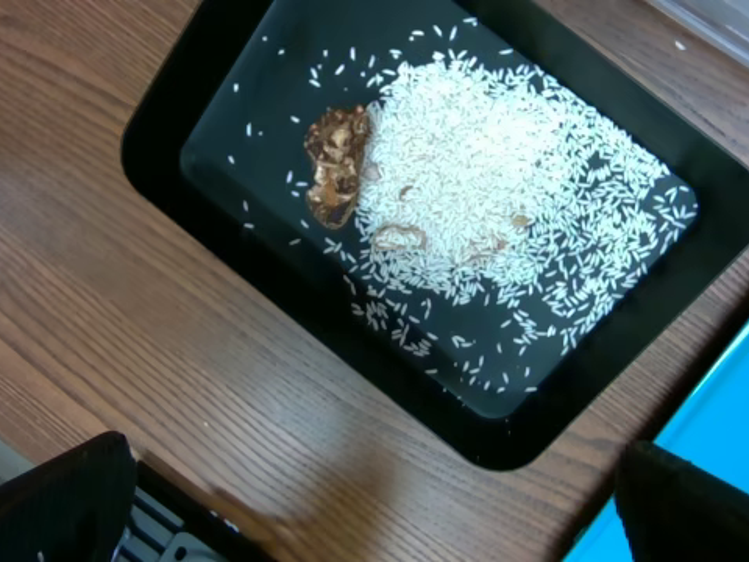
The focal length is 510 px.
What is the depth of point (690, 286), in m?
0.234
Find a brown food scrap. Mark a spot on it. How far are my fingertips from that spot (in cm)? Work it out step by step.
Where the fingertips would meet: at (373, 462), depth ≈ 9.5 cm
Brown food scrap: at (339, 131), depth ≈ 25.3 cm
Ahead = object depth - fingertip depth = 25.3 - 9.5 = 15.8 cm
Right of the fingertips ≈ -1.8 cm
Down from the fingertips ≈ -10.9 cm
Distance = sqrt(ahead^2 + right^2 + down^2) = sqrt(15.8^2 + (-1.8)^2 + (-10.9)^2) = 19.3 cm
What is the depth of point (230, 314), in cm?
31.4
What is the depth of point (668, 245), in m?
0.259
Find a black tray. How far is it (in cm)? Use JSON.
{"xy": [498, 428], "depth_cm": 28.8}
